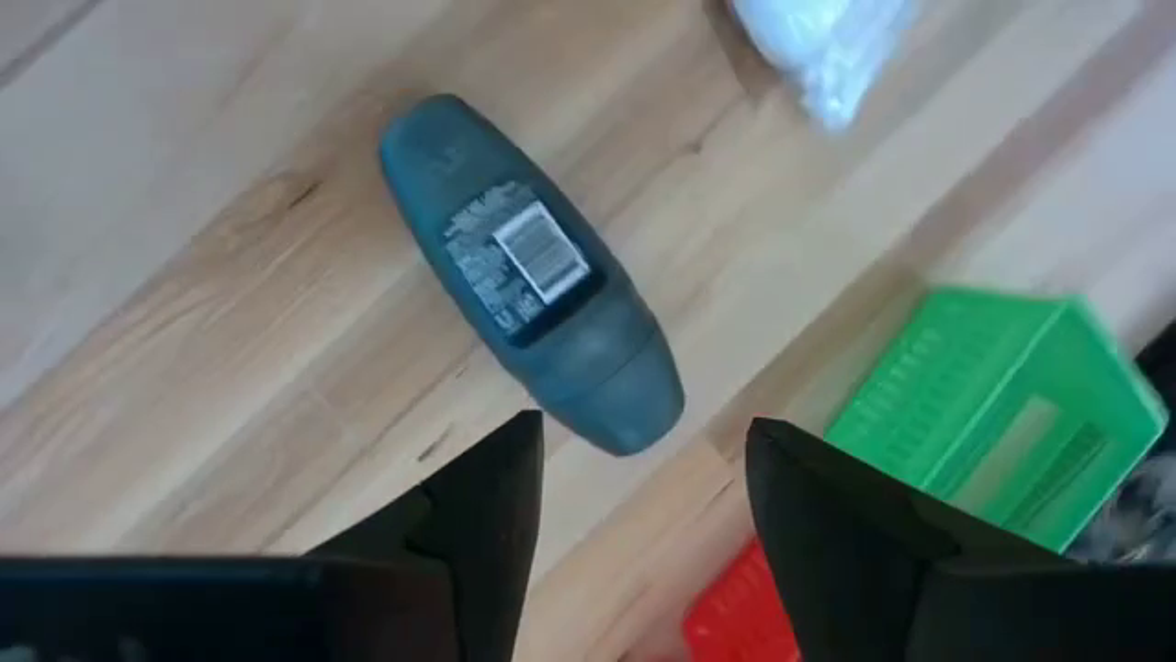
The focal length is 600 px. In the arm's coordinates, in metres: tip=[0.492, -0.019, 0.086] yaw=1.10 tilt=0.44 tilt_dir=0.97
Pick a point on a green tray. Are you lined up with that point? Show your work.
Green tray: at (1042, 423)
Spot straight below the gripper: (535, 325)
Offset right in the picture ≈ 0.295 m
Offset up in the picture ≈ -0.115 m
Picture right, in the arm's axes = (cos(yaw), sin(yaw)) = (cos(1.10), sin(1.10)) = (0.454, 0.891)
Picture up, in the arm's axes = (-sin(yaw), cos(yaw)) = (-0.891, 0.454)
Move = offset right * picture right + offset up * picture up = 0.295 * (0.454, 0.891) + (-0.115) * (-0.891, 0.454) = (0.236, 0.211) m
New position = tip + move = (0.492, -0.019) + (0.236, 0.211) = (0.728, 0.192) m
Distance to move = sqrt(0.236^2 + 0.211^2) = 0.317 m
Lined up (within 0.02 m)? 0.317 >= 0.02, so no
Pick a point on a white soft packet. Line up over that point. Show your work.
White soft packet: at (827, 39)
Spot straight below the gripper: (535, 325)
Offset right in the picture ≈ 0.101 m
Offset up in the picture ≈ 0.070 m
Picture right, in the arm's axes = (cos(yaw), sin(yaw)) = (cos(1.10), sin(1.10)) = (0.454, 0.891)
Picture up, in the arm's axes = (-sin(yaw), cos(yaw)) = (-0.891, 0.454)
Move = offset right * picture right + offset up * picture up = 0.101 * (0.454, 0.891) + 0.070 * (-0.891, 0.454) = (-0.017, 0.122) m
New position = tip + move = (0.492, -0.019) + (-0.017, 0.122) = (0.475, 0.103) m
Distance to move = sqrt((-0.017)^2 + 0.122^2) = 0.123 m
Lined up before moving (within 0.02 m)? 0.123 >= 0.02, so no
